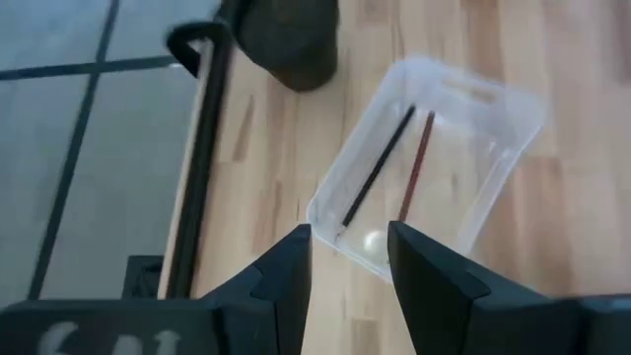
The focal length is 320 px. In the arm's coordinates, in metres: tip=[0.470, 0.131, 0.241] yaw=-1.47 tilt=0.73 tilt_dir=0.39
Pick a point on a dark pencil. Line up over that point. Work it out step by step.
Dark pencil: at (360, 197)
Spot straight below the gripper: (388, 274)
Offset right in the image ≈ -0.025 m
Offset up in the image ≈ 0.082 m
Image right, in the arm's axes = (cos(yaw), sin(yaw)) = (cos(-1.47), sin(-1.47)) = (0.101, -0.995)
Image up, in the arm's axes = (-sin(yaw), cos(yaw)) = (0.995, 0.101)
Move = offset right × image right + offset up × image up = -0.025 × (0.101, -0.995) + 0.082 × (0.995, 0.101) = (0.079, 0.033) m
Target = tip + move = (0.470, 0.131) + (0.079, 0.033) = (0.549, 0.164) m
Distance to move = √(0.079² + 0.033²) = 0.086 m
Already lined up (within 0.02 m)? 0.086 ≥ 0.02, so no
